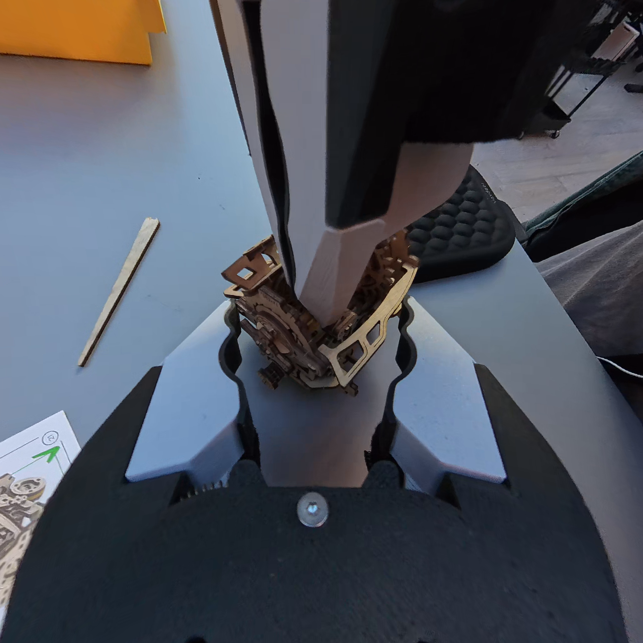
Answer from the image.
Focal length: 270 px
Which has the larger distance to the camera, point (586, 491) or point (96, 147)? Return JSON.
=> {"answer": "point (96, 147)"}
Find the real distance, not the image one, between point (586, 491) and point (406, 308). (Unit: centimetres) Return JSON.
=> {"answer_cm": 18.7}
Quick check: how far is point (522, 335) from point (96, 147)? (Unit: centimetres) Return JSON.
=> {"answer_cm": 36.0}
Report the point-to-point distance between point (4, 450) and point (121, 284). (Unit: centimetres) Return JSON.
=> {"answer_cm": 9.5}
Tell which is farther away: point (406, 308) or point (556, 528). Return JSON.
=> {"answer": "point (406, 308)"}
point (121, 284) vs point (522, 335), which is further away
Return JSON.
=> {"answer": "point (522, 335)"}
Give me the range from the camera to point (4, 450). (Unit: centimetres) Return JSON.
=> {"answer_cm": 12.6}
